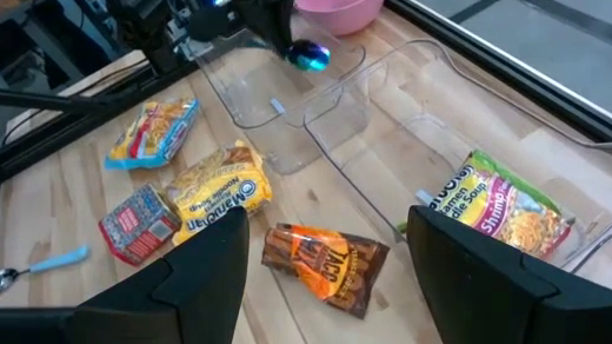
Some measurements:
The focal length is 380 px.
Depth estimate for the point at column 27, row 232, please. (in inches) 22.2 in
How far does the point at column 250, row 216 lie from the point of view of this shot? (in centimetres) 44.8 cm
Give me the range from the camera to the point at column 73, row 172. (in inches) 24.3 in
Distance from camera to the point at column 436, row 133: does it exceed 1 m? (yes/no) no
